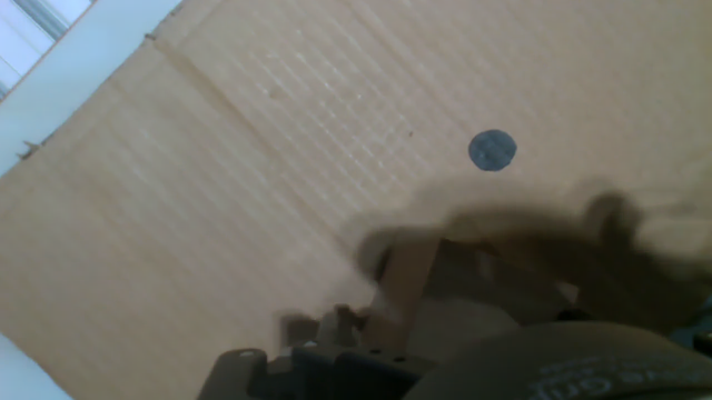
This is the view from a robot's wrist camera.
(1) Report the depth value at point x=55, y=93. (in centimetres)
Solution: Close to 24.8cm.
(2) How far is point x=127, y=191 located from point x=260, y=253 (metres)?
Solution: It comes to 0.070m.
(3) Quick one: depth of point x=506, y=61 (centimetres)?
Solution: It's about 24.8cm away.
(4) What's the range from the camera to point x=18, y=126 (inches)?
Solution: The camera is 9.8in from point x=18, y=126.
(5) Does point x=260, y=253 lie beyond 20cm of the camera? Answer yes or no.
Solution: yes
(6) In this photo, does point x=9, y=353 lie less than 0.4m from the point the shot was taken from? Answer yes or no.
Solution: yes
